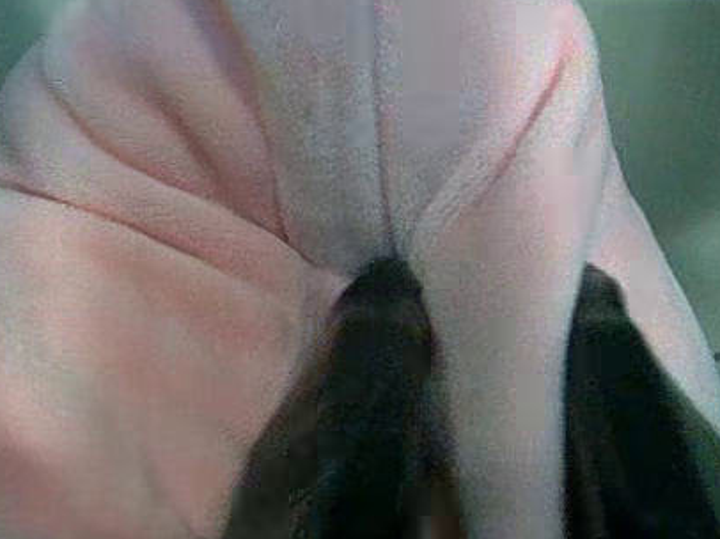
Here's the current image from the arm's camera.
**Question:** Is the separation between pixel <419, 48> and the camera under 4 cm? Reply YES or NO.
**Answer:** NO.

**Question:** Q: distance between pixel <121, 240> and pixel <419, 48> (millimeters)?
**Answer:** 52 mm.

